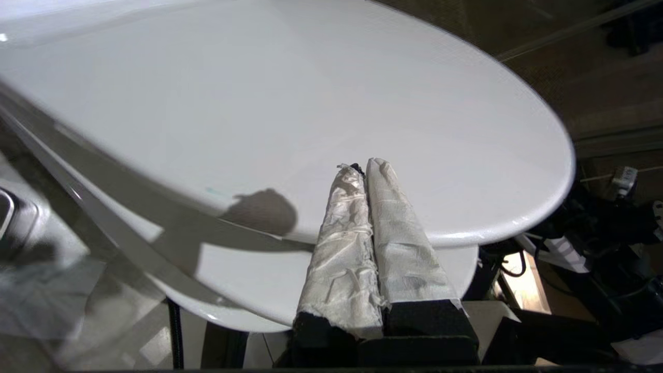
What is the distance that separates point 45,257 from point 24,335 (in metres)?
0.15

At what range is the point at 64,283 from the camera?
69.0 centimetres

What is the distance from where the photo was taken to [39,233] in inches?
26.80

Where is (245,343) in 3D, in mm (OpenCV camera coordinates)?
(-170, 297, 653)

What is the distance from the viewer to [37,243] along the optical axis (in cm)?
67.7

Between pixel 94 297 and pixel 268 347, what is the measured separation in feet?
1.32

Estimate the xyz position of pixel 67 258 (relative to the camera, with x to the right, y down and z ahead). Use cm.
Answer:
(-56.0, 14.2, 70.1)

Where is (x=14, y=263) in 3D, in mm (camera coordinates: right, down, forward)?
(-622, 142, 650)

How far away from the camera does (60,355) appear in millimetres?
684

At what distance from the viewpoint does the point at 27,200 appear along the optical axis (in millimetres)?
679

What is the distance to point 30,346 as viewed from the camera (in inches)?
25.95

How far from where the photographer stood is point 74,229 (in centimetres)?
71.5

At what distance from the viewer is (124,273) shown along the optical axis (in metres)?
0.76

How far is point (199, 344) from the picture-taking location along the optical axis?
2.756 feet
